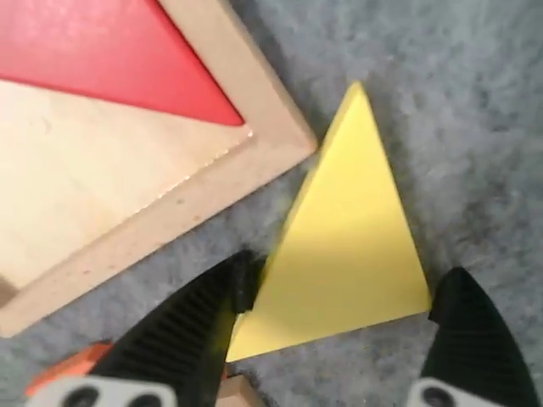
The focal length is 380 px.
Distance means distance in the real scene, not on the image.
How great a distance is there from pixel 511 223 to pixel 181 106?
3.48 inches

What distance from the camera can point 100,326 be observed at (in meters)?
0.130

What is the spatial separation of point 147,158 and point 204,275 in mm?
35

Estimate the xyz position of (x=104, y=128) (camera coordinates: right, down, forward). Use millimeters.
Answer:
(-43, -18, 94)

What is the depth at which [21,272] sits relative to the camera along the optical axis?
118 mm

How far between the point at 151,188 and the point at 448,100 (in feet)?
0.250

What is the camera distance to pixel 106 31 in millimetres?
76

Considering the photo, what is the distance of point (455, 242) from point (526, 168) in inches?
1.01

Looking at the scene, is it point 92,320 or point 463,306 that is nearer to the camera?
point 463,306

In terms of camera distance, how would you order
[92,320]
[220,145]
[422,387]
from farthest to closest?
[92,320] > [220,145] > [422,387]

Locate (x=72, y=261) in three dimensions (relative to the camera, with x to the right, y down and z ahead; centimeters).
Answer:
(-5.7, 1.6, 10.6)

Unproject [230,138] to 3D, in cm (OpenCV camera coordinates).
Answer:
(-1.2, -1.6, 9.3)

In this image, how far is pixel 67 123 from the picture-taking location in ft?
0.307

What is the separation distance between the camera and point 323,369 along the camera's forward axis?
133mm

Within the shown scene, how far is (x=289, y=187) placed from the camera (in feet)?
0.329

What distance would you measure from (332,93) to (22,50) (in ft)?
0.220

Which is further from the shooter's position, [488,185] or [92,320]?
[92,320]

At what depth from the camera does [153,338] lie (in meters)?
0.085

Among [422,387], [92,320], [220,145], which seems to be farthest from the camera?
[92,320]

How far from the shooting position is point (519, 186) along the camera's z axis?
0.316 ft

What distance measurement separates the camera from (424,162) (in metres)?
0.095
